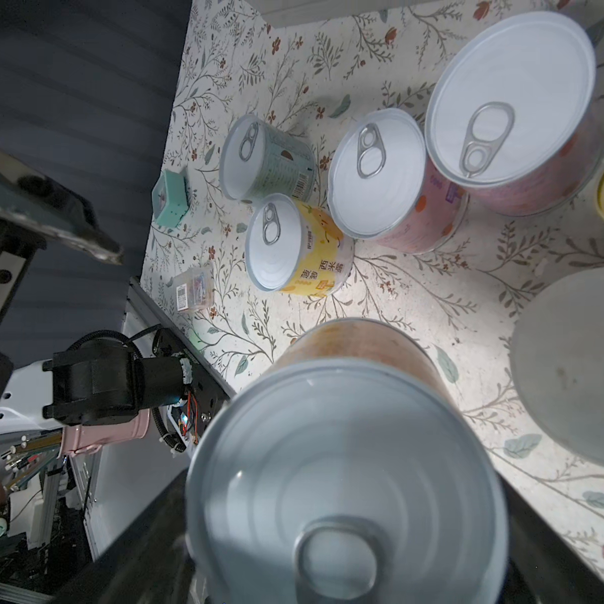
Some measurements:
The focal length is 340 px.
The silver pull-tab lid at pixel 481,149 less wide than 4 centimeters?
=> Yes.
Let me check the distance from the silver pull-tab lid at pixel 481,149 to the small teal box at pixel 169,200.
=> ~47.1 centimeters.
